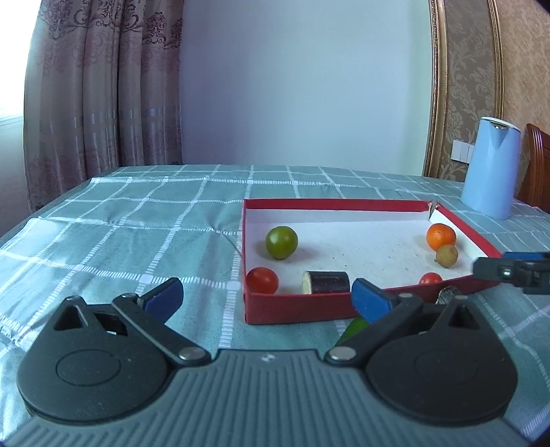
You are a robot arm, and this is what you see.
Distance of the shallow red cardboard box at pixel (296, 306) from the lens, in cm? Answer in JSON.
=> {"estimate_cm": 17.8}
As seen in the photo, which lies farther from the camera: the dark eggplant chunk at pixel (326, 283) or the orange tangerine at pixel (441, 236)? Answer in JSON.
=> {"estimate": "orange tangerine"}
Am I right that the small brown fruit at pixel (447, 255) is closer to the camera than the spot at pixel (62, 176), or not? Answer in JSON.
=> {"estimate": true}
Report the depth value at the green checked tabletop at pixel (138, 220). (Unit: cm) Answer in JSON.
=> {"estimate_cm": 33.9}
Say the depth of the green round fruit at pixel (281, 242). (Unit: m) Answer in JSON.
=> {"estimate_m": 0.260}
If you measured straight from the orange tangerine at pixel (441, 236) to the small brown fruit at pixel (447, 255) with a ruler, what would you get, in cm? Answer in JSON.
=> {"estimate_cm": 3.8}
